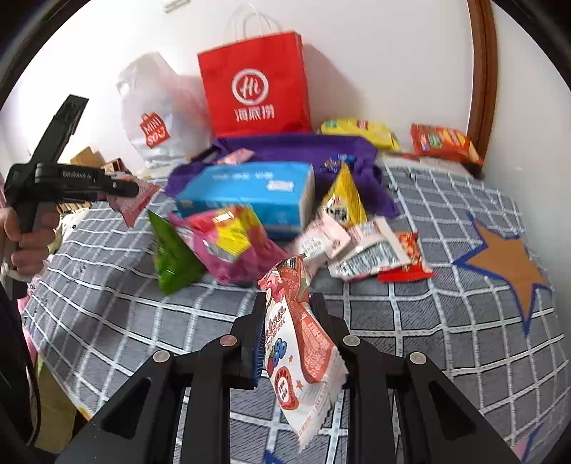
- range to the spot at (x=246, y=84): 37.9 centimeters
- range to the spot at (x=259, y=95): 39.2 centimeters
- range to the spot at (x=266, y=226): 23.1 centimeters
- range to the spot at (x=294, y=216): 21.2 centimeters
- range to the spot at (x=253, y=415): 11.9 centimeters
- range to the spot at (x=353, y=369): 6.7 centimeters
